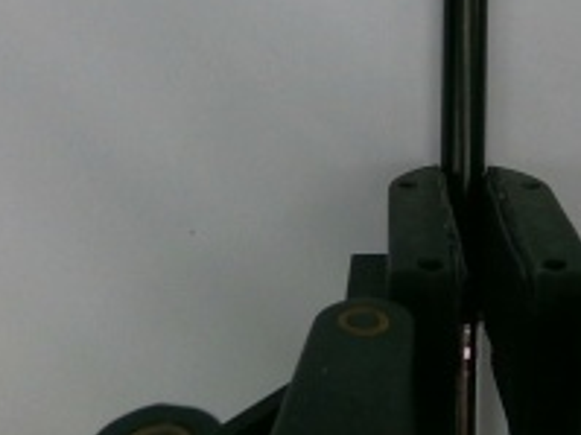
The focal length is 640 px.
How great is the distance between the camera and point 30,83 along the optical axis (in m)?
0.120

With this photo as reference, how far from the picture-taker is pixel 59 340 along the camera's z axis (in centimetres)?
12.5

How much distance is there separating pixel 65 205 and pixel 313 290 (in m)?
0.047

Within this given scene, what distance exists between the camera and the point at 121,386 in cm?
12.4

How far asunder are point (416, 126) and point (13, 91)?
0.234ft

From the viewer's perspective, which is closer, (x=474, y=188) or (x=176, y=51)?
(x=474, y=188)

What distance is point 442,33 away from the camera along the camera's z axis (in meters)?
0.104

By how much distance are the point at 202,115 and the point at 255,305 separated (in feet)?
0.114

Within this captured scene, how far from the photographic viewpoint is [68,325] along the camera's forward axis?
12.5 centimetres

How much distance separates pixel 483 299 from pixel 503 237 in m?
0.014

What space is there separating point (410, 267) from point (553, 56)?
53 mm

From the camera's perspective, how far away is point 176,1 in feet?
0.371

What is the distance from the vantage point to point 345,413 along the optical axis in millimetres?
58

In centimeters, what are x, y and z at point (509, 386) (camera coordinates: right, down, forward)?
(2.7, 2.1, 7.6)

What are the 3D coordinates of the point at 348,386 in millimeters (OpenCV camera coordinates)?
(6, 16, 61)

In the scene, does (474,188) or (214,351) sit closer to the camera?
(474,188)

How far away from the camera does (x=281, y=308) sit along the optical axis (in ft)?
0.382

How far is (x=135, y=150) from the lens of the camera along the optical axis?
0.118m

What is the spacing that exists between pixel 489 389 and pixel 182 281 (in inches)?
2.24

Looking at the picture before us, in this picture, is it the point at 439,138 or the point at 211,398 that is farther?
the point at 211,398

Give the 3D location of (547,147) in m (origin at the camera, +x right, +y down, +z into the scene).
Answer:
(0.044, -0.012, 0.104)
